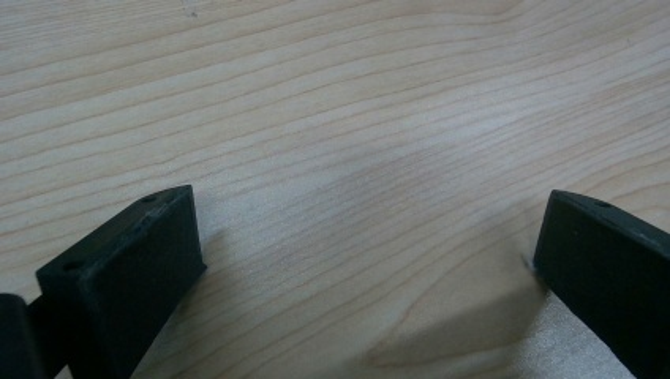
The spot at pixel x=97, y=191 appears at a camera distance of 4.2 inches.
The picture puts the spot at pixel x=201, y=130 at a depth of 4.6 inches.
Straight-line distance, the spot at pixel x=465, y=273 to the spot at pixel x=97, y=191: 4.5 inches.
